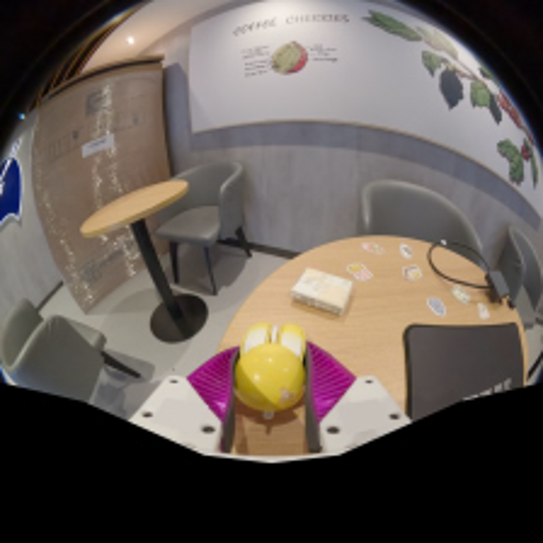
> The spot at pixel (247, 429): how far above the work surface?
About 0.0 cm.
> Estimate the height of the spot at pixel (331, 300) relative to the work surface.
About 1.7 cm.
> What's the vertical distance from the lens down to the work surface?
About 19.0 cm.
